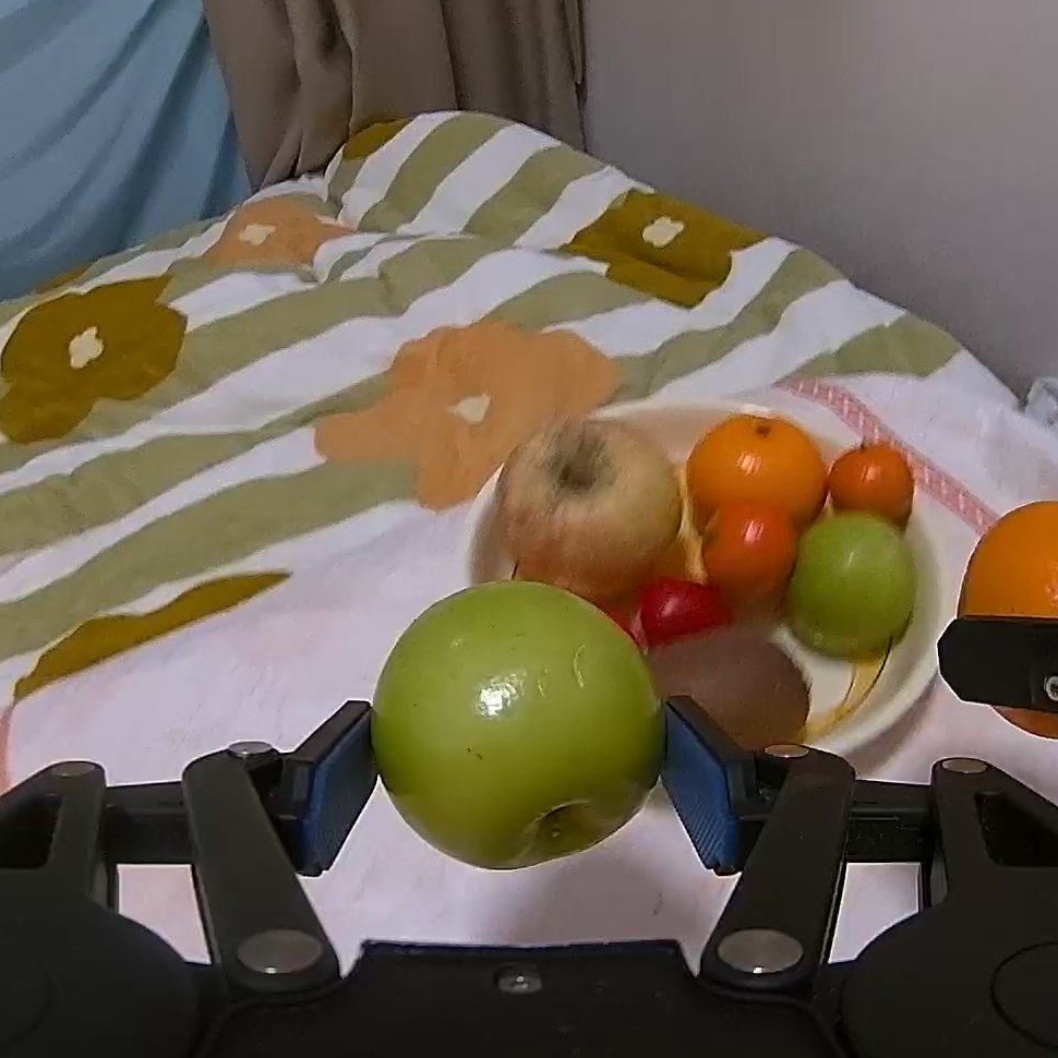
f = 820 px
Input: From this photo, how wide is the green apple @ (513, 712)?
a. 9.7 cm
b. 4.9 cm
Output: b. 4.9 cm
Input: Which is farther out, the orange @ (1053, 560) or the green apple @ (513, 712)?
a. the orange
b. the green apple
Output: a. the orange
